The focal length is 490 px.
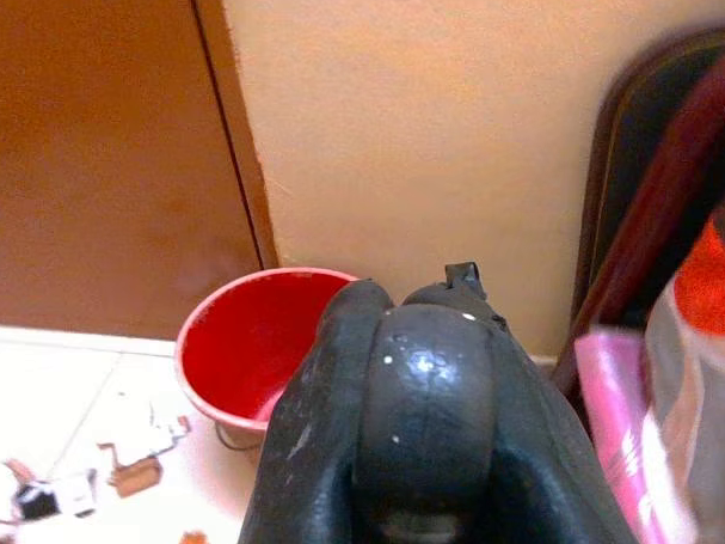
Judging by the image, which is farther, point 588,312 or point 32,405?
point 32,405

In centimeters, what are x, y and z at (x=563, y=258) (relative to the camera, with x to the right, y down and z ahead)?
(27.4, -1.8, 66.4)

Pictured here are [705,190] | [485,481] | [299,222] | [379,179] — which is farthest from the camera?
[299,222]

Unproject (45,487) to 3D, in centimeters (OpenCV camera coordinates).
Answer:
(-49.6, 33.7, 77.5)

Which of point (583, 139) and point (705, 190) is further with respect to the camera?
point (583, 139)

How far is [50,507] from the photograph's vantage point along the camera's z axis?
0.758 metres

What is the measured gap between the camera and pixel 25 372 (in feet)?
3.070

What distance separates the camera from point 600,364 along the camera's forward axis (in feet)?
1.774

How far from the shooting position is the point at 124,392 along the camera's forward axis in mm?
891

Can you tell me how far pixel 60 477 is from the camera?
79.3cm

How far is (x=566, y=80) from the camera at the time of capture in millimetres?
505

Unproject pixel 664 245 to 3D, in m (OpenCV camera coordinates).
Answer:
(0.297, -0.026, 0.475)

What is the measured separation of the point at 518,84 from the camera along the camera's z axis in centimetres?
51.8

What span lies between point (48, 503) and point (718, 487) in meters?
0.870

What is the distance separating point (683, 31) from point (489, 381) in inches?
20.32

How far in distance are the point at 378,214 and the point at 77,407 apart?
2.145ft

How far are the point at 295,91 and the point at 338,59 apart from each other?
0.068 metres

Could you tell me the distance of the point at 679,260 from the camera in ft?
1.569

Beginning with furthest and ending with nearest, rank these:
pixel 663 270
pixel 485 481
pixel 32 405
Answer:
1. pixel 32 405
2. pixel 663 270
3. pixel 485 481

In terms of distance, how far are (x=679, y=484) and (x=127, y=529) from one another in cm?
73.6

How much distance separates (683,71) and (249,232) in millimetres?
576

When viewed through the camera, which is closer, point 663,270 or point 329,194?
point 663,270

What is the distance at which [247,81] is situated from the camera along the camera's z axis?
579 mm
